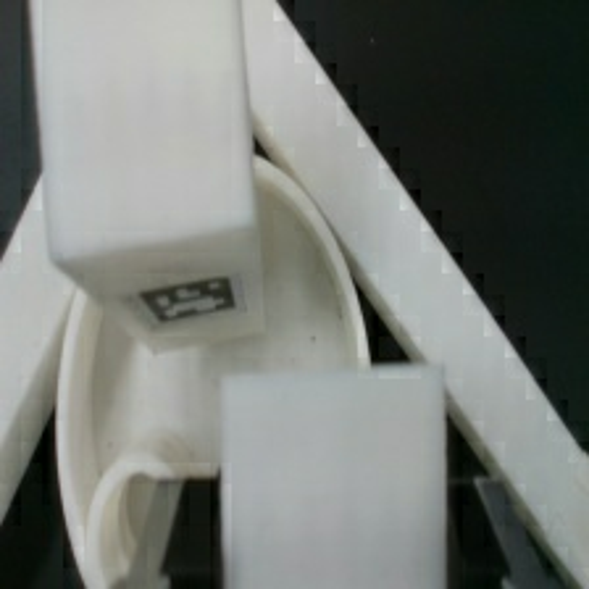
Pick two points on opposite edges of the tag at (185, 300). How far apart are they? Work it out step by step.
Physical size: about 2.1 cm
Edges: (147, 307), (237, 292)
Size in pixels = sqrt((237 - 147)^2 + (307 - 292)^2) = 91 px
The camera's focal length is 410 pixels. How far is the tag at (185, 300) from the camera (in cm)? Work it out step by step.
Depth = focal length * physical size / size in pixels = 410 * 2.1 / 91 = 9.5 cm
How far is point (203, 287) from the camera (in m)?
0.095
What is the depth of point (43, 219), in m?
0.128
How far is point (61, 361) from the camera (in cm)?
13.0
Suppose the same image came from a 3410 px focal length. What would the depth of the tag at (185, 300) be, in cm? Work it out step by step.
Depth = focal length * physical size / size in pixels = 3410 * 2.1 / 91 = 78.7 cm
